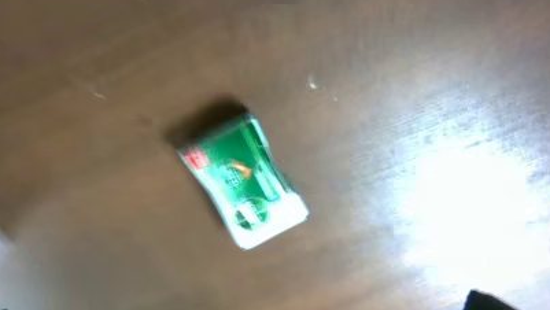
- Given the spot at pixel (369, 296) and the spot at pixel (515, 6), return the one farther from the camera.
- The spot at pixel (369, 296), by depth.
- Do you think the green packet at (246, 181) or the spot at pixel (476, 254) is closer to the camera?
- The green packet at (246, 181) is nearer.
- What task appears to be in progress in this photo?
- The gripper may be about to pick up the small item from the surface, although the photo alone does not confirm this.
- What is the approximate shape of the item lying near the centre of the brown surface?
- The item is approximately rectangular.
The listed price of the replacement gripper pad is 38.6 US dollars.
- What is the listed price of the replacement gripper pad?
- 38.6 US dollars.
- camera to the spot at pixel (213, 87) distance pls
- Around 31.4 cm.
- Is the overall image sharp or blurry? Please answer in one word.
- Blurry.
